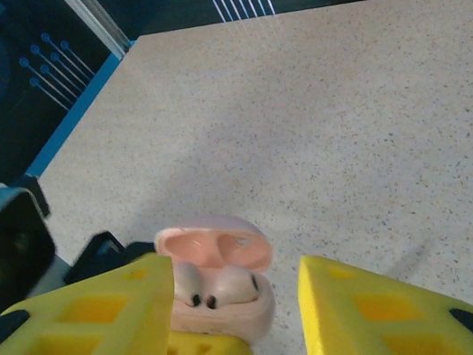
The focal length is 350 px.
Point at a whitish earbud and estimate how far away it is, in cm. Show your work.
Pixel: (235, 284)
Edge pixels: (212, 289), (256, 280)
Span in pixels = sqrt((256 - 212)^2 + (289 - 280)^2) = 45 px
Physical span ≈ 1.7 cm
Distance from the camera = focal length * physical span / span in pixels = 350 * 1.7 / 45 = 13.2 cm
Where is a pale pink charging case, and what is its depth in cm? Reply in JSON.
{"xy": [213, 242], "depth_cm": 14.0}
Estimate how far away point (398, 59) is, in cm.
45.0
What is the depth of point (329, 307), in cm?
6.6
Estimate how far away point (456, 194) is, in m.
0.325
